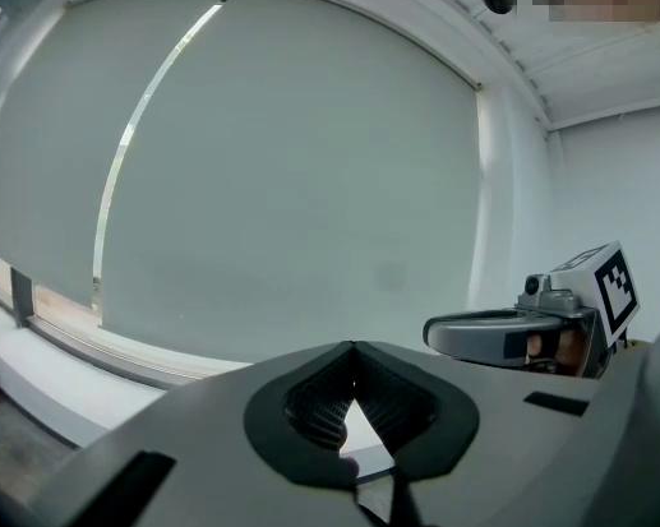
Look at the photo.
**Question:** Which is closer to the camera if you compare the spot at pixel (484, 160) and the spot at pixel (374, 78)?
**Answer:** the spot at pixel (374, 78)

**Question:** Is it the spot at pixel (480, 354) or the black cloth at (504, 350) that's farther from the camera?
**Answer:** There isn't a black cloth in this view.

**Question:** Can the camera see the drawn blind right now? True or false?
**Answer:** true

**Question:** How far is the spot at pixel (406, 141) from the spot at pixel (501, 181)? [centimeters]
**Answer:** ~65.9 cm

